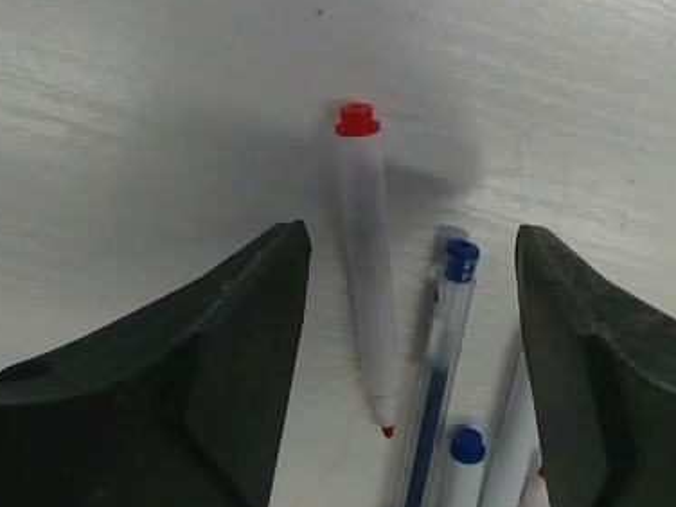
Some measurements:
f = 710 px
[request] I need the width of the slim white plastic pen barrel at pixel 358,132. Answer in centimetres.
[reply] 1
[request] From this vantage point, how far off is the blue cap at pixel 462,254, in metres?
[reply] 0.16
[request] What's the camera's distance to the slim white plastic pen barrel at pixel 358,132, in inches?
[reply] 6
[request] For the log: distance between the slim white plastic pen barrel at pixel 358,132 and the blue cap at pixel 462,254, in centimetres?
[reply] 4
